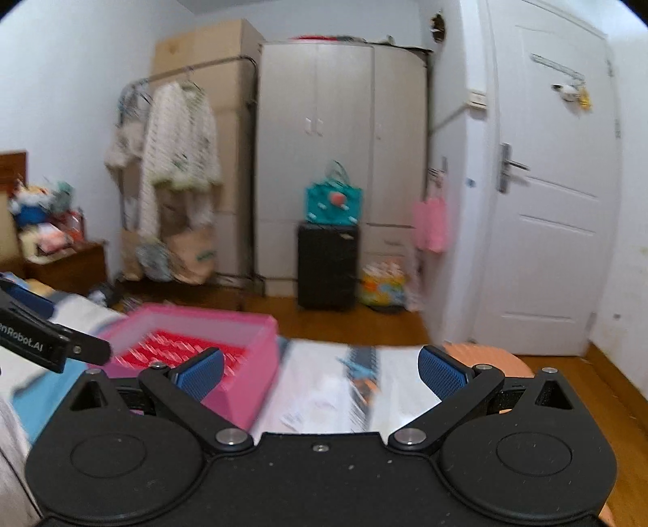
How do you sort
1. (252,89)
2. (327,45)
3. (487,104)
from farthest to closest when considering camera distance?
(252,89) > (327,45) > (487,104)

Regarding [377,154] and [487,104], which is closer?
[487,104]

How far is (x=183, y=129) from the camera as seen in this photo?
4.516ft

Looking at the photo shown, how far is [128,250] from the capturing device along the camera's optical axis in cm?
169.4

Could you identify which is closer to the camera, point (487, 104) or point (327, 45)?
point (487, 104)

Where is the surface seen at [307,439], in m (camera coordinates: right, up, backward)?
(-0.003, -0.033, -0.056)

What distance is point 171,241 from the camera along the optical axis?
1.615m

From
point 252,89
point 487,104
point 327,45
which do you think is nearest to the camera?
point 487,104

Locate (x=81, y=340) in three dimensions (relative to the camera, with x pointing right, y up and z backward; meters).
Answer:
(-0.142, -0.036, -0.133)

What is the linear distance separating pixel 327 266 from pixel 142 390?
64.69 inches

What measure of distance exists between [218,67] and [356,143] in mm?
1072

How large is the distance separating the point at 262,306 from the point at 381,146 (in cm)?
123.2

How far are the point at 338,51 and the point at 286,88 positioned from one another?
0.415 m

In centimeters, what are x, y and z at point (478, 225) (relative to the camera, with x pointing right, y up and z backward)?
(68.9, 23.9, -118.3)

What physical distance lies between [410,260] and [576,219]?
41.42 inches

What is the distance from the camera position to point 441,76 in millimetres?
1316

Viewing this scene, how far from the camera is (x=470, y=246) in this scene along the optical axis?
1220 mm

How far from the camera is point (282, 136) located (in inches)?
65.27

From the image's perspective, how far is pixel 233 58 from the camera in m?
1.470

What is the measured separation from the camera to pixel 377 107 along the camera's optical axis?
1598 mm

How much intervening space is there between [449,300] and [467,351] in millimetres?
778

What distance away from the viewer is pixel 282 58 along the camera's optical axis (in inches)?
58.82

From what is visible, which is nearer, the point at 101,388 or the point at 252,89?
the point at 101,388
